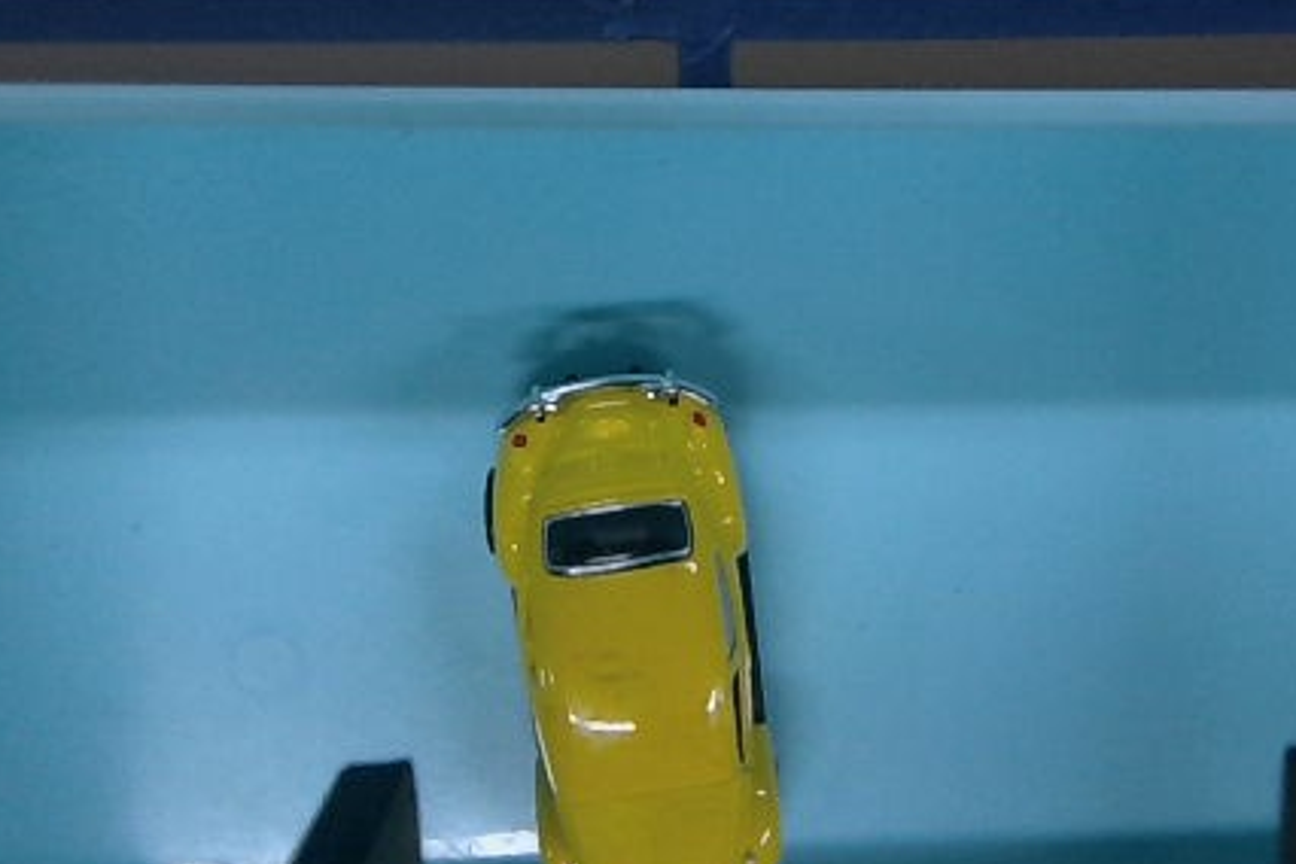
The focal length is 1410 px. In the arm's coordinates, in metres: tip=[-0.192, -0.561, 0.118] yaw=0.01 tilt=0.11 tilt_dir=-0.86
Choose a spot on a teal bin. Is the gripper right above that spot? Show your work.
Teal bin: at (1188, 436)
Where the gripper would land: (757, 476)
Error right in the image ≈ 0.085 m
Error up in the image ≈ 0.005 m
Image right, in the arm's axes = (cos(yaw), sin(yaw)) = (cos(0.01), sin(0.01)) = (1.000, 0.010)
Image up, in the arm's axes = (-sin(yaw), cos(yaw)) = (-0.010, 1.000)
Move = error right × image right + error up × image up = 0.085 × (1.000, 0.010) + 0.005 × (-0.010, 1.000) = (0.085, 0.006) m
New position = tip + move = (-0.192, -0.561) + (0.085, 0.006) = (-0.107, -0.555) m
Distance to move = √(0.085² + 0.006²) = 0.085 m
Lined up (within 0.02 m)? 0.085 ≥ 0.02, so no
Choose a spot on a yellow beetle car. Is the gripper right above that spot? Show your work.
Yellow beetle car: at (613, 488)
Where the gripper would land: (757, 476)
Error right in the image ≈ -0.027 m
Error up in the image ≈ 0.010 m
Image right, in the arm's axes = (cos(yaw), sin(yaw)) = (cos(0.01), sin(0.01)) = (1.000, 0.010)
Image up, in the arm's axes = (-sin(yaw), cos(yaw)) = (-0.010, 1.000)
Move = error right × image right + error up × image up = -0.027 × (1.000, 0.010) + 0.010 × (-0.010, 1.000) = (-0.027, 0.010) m
New position = tip + move = (-0.192, -0.561) + (-0.027, 0.010) = (-0.219, -0.551) m
Distance to move = √((-0.027)² + 0.010²) = 0.029 m
Lined up (within 0.02 m)? 0.029 ≥ 0.02, so no
